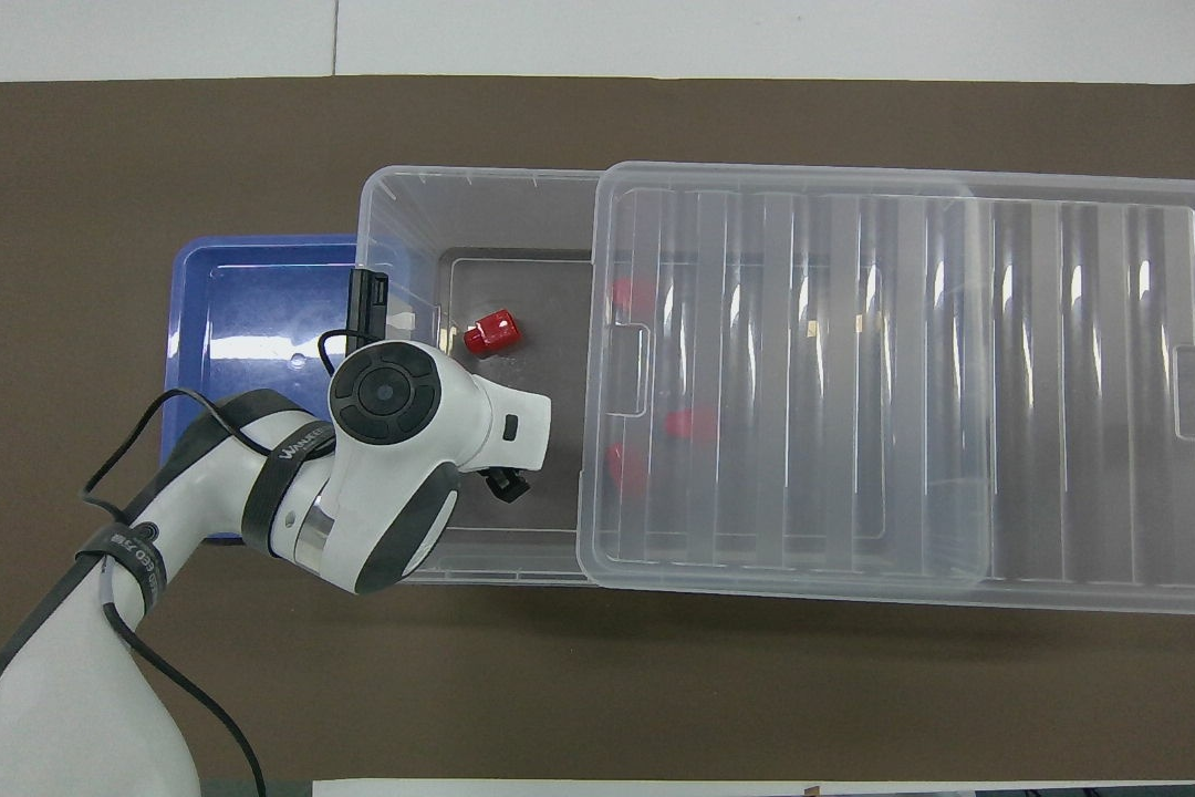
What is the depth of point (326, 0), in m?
0.918
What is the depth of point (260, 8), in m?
0.915
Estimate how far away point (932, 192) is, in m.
0.701
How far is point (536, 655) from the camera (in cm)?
82.2
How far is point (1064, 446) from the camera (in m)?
0.673
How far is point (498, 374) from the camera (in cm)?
85.6
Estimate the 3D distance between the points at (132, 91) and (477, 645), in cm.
77.4
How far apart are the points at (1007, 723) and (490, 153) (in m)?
0.859
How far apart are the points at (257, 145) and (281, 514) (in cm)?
58.2
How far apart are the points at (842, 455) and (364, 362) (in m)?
0.409
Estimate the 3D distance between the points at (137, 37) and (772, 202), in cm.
80.6
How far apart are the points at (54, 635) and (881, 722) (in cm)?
73.4
